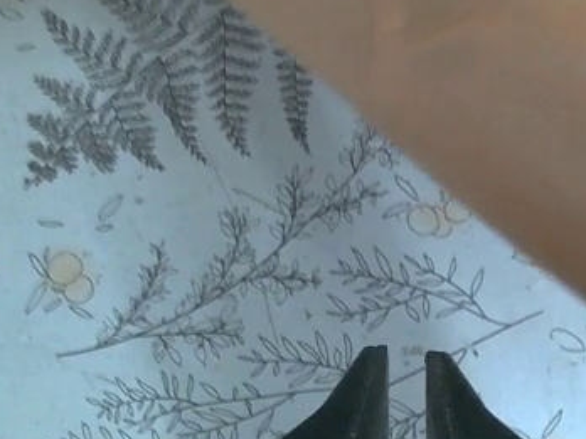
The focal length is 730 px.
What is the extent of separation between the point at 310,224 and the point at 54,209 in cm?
7.5

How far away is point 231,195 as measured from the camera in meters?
0.219

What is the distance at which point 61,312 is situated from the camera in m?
0.220

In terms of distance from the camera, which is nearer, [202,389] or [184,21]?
[202,389]

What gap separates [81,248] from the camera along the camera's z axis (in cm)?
22.3

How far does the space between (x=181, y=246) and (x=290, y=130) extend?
46 mm

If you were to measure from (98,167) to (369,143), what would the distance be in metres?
0.080

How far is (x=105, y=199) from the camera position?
0.225m

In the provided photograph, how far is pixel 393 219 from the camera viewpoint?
0.210m

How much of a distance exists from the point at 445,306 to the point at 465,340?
0.037 ft

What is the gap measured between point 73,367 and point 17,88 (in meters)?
0.085

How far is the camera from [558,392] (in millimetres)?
193

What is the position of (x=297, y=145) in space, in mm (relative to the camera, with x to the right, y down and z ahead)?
(2, -21, 219)

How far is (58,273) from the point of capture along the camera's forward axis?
22.3 centimetres

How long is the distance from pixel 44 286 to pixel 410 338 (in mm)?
106

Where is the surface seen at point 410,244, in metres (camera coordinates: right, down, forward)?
(0.034, 0.007, 0.208)

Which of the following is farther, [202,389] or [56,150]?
[56,150]

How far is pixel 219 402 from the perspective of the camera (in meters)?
0.208

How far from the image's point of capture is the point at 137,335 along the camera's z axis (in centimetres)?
21.6

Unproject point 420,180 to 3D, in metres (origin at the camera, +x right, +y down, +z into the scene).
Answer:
(0.038, -0.011, 0.211)

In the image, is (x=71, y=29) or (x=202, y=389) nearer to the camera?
(x=202, y=389)
